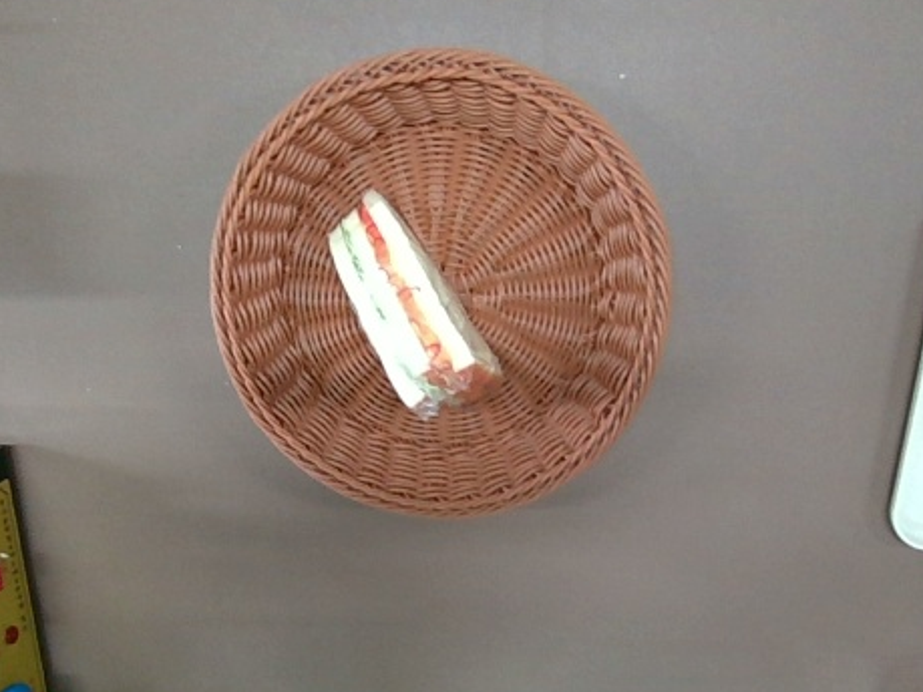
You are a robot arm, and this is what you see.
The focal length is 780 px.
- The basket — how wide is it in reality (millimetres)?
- Around 288 millimetres across.
